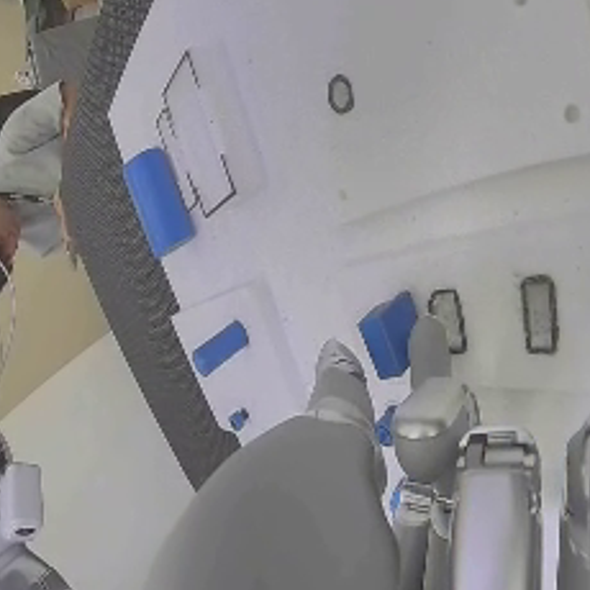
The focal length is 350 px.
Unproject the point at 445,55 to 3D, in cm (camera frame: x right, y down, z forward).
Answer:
(4.2, -6.2, 9.7)

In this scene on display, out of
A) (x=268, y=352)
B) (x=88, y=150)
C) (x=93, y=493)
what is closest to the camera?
(x=268, y=352)

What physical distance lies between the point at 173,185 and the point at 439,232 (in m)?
0.18

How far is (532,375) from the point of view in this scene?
0.348 ft

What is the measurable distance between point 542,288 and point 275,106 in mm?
126

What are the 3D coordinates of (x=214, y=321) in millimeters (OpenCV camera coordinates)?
(-58, 14, 255)

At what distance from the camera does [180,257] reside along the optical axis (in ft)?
0.93

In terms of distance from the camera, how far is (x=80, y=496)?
1.16 m

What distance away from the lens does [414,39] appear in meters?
0.10

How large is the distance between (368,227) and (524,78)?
0.248ft

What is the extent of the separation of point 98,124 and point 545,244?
0.39 metres

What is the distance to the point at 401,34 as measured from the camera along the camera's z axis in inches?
4.15

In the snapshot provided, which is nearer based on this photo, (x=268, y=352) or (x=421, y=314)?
(x=421, y=314)

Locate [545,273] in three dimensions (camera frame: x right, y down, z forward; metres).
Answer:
(0.078, -0.010, 0.095)

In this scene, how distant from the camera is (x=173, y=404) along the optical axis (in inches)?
18.97

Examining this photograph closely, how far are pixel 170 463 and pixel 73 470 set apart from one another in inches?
16.93

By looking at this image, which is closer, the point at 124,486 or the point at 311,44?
the point at 311,44

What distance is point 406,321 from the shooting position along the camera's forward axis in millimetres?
132

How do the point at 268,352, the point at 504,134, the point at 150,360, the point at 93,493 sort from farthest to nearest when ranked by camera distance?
the point at 93,493
the point at 150,360
the point at 268,352
the point at 504,134

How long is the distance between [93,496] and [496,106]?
5.075 feet

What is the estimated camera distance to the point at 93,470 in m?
1.21

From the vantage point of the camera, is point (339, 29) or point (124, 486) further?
point (124, 486)

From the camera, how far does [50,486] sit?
3.589 feet
